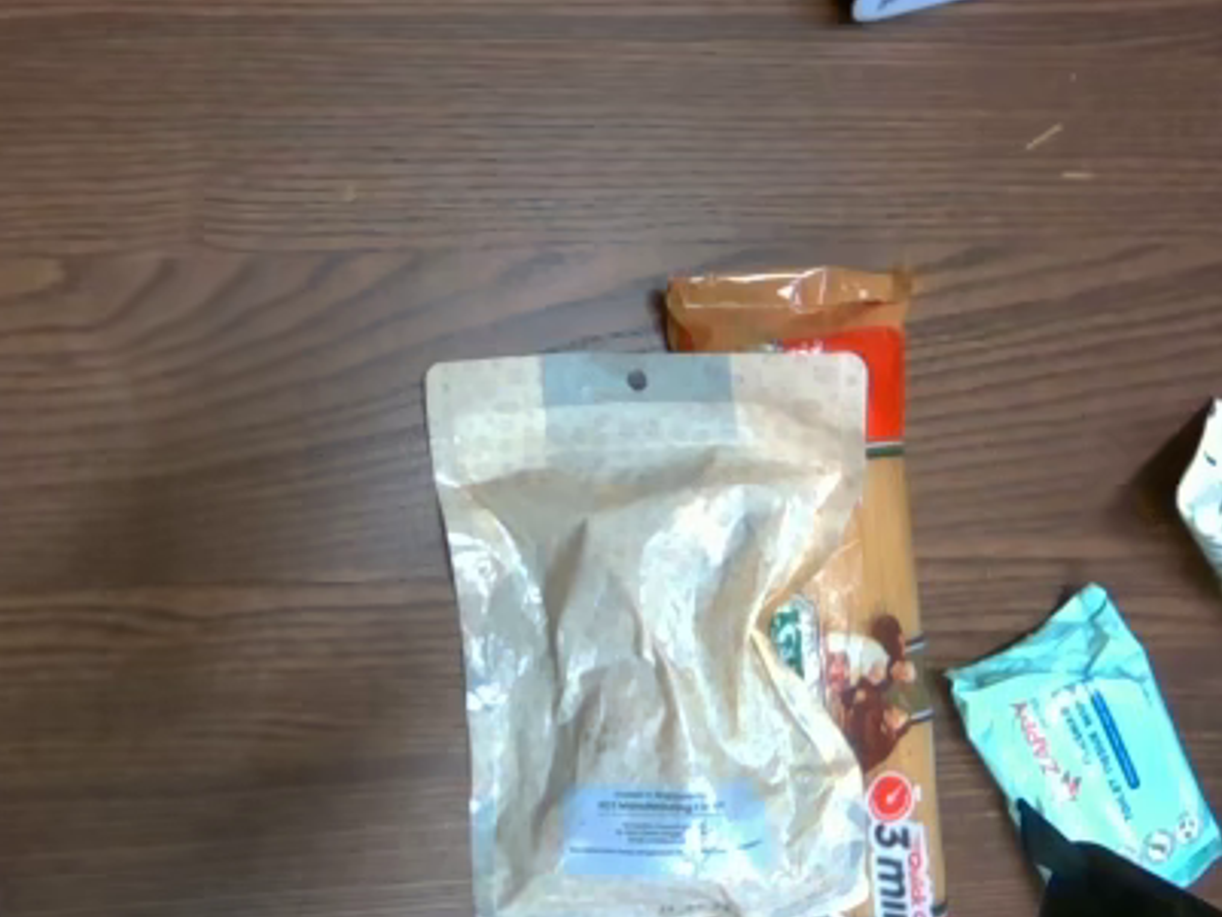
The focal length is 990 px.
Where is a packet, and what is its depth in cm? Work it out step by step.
Position in the image: (1062, 708)
Opposite edges: (1031, 802), (1168, 717)
Size in pixels = sqrt((1168 - 1031)**2 + (802 - 717)**2) = 161 px
Real size ~ 6.5 cm
Depth = focal length * real size / size in pixels = 990 * 6.5 / 161 = 40.0 cm
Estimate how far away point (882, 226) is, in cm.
40.0
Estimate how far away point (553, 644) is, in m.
0.376
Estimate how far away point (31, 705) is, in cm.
36.7
